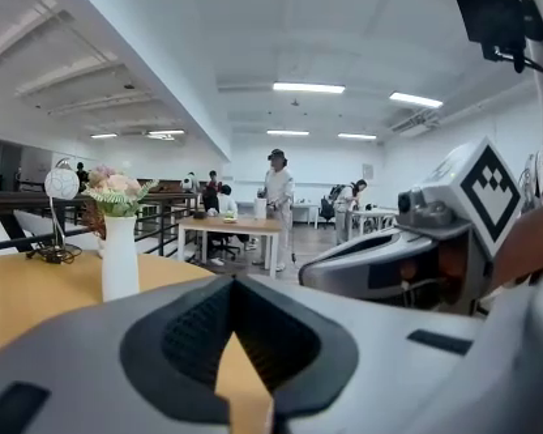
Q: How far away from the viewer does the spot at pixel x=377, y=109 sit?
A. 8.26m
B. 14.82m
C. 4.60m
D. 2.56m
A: C.
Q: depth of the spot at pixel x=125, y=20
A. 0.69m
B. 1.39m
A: A.
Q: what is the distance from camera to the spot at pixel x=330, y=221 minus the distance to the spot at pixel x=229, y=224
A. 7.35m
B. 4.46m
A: B.
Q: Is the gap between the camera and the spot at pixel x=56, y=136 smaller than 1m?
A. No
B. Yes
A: A.
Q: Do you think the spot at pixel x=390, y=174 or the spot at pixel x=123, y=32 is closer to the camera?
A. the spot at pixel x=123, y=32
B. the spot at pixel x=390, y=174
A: A.
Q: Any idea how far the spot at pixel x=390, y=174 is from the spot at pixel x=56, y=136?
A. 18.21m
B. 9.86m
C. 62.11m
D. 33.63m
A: B.
